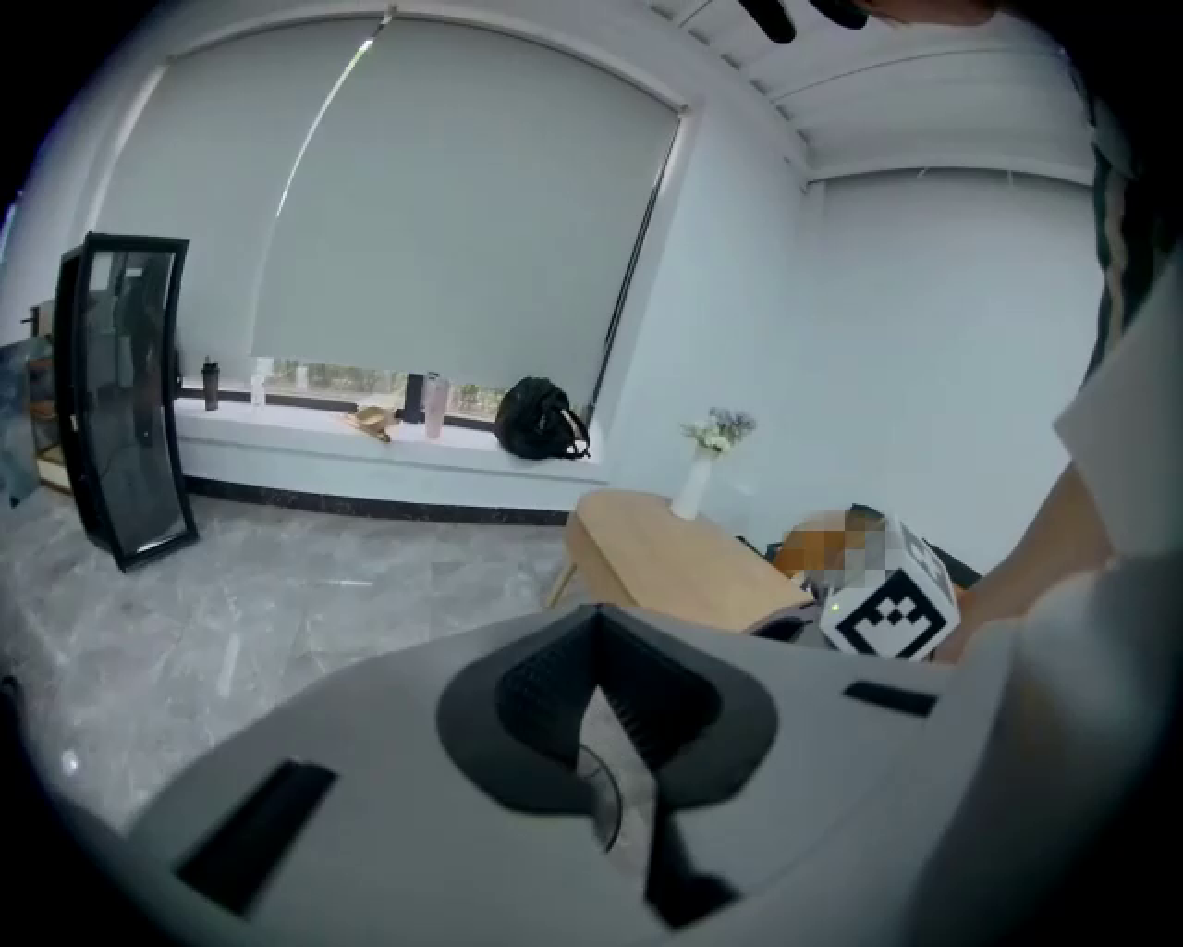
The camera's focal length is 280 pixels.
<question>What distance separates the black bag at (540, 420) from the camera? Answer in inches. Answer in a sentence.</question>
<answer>The range from the camera to the black bag at (540, 420) is 43 in.</answer>
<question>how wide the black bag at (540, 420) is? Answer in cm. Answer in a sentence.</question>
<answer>The estimated width of the black bag at (540, 420) is 37 cm.</answer>
